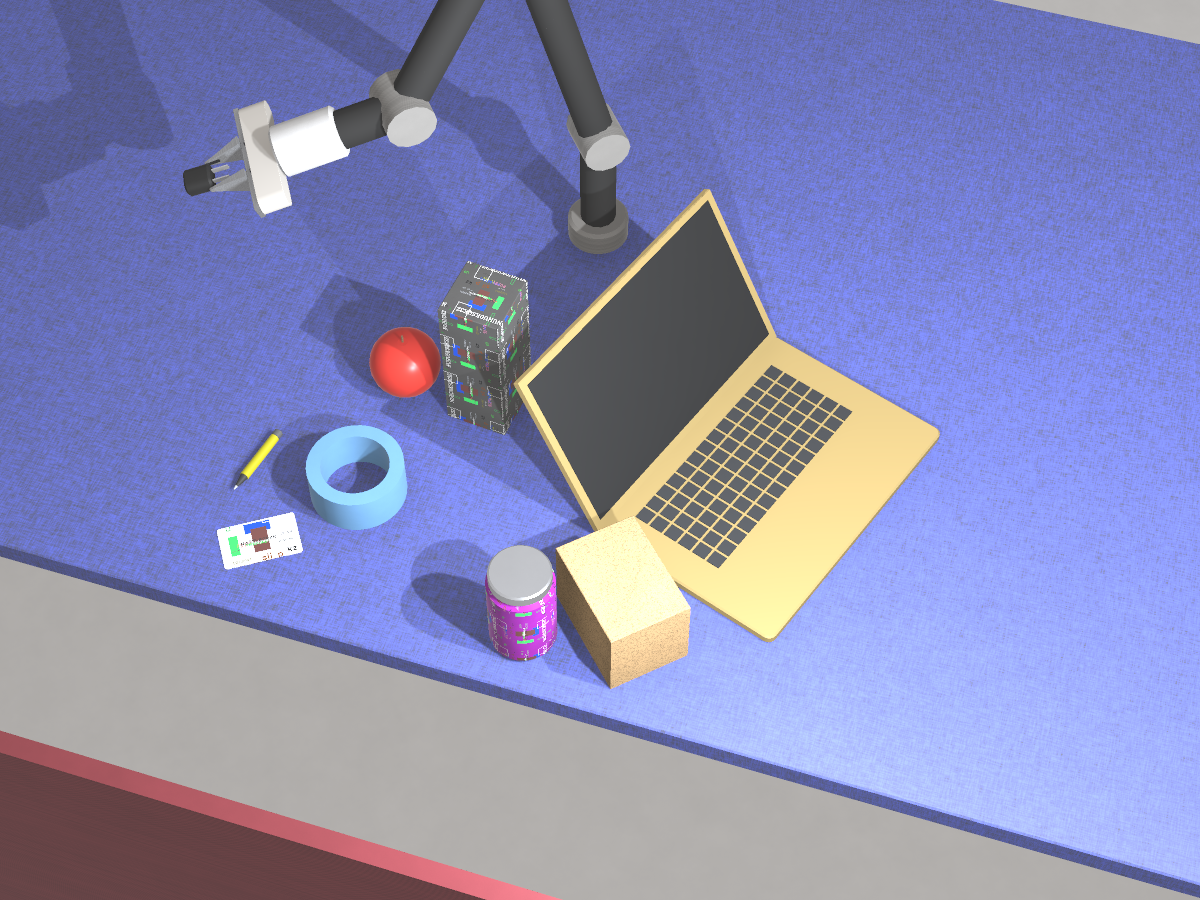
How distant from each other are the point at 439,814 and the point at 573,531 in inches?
32.54

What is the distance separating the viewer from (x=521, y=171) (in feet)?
8.67

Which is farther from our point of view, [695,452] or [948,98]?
[948,98]

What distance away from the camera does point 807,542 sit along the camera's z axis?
7.572 ft

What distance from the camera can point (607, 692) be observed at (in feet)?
7.26

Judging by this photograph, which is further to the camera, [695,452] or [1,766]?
[695,452]

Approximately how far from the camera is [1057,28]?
279.1cm

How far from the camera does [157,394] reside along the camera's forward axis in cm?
244.1

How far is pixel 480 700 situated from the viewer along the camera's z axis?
311.7 centimetres

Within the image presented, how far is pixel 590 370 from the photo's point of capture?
2.27 meters

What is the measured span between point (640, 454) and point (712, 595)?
184mm

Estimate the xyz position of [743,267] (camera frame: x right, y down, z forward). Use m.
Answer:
(0.163, -0.208, 2.421)

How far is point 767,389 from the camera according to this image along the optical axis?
243.0 cm

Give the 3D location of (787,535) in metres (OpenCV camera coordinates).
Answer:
(0.204, 0.093, 2.313)

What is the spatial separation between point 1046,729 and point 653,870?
0.91 m

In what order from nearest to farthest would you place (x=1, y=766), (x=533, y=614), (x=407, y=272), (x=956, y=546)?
(x=1, y=766) → (x=533, y=614) → (x=956, y=546) → (x=407, y=272)

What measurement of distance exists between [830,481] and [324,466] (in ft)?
1.83
